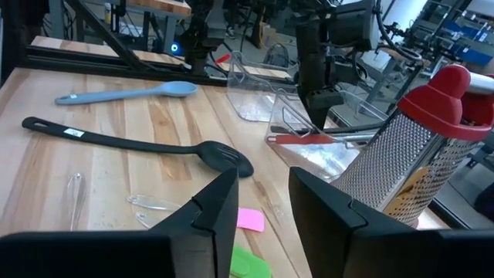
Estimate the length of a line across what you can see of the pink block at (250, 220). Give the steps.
Real size ≈ 3.0 cm
Edges: (249, 229), (253, 209)
Apparent size = √((253 - 249)² + (229 - 209)²) = 20 px
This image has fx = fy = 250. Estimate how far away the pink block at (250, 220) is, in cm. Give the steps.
Depth = focal length × real size / apparent size = 250 × 3.0 / 20 = 37.5 cm
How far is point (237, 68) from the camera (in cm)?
63.3
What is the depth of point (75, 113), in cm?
42.3
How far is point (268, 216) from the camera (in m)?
0.364
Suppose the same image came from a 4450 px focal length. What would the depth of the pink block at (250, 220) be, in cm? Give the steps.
Depth = focal length × real size / apparent size = 4450 × 3.0 / 20 = 667.5 cm
